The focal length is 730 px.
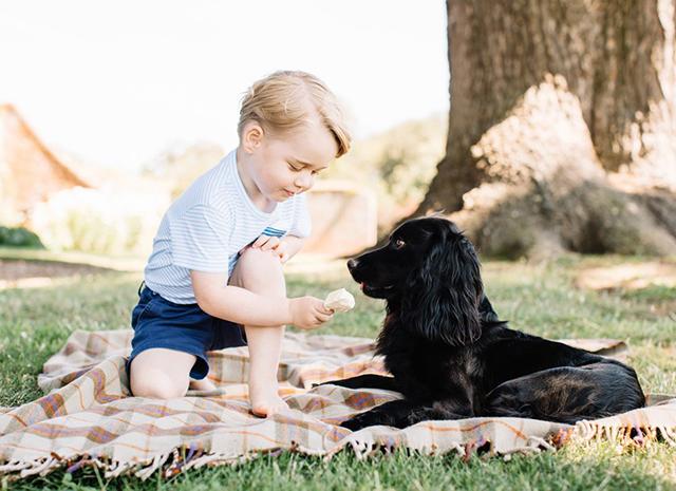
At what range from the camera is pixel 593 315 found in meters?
5.11

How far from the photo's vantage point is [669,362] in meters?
3.70

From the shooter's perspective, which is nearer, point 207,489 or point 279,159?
point 207,489

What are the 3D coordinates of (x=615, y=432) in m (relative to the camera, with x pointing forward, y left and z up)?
(2.35, -0.89, -0.60)

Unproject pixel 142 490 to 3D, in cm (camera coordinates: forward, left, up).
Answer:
(199, 53, -66)

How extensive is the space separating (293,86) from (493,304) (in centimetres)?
308

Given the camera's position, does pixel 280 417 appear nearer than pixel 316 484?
No

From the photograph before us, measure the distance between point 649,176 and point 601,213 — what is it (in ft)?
2.99

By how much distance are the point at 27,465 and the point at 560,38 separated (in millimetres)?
7017

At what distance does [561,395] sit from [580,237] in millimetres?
5023

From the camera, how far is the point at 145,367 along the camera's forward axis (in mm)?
2979

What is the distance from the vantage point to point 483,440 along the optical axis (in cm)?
229

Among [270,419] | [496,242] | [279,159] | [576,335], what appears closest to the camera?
[270,419]

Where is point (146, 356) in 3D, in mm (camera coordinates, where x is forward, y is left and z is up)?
(3031, 791, -458)

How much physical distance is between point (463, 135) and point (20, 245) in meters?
11.5

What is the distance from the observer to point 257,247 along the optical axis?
307 centimetres

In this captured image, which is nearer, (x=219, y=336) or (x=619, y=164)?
(x=219, y=336)

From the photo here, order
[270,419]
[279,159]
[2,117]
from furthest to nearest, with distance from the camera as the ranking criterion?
[2,117] > [279,159] > [270,419]

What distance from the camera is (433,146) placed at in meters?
24.5

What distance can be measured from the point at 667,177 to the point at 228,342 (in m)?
6.08

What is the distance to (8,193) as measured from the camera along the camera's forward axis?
20.4 metres

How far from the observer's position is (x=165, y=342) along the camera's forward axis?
3062 mm

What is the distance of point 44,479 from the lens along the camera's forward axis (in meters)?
2.03
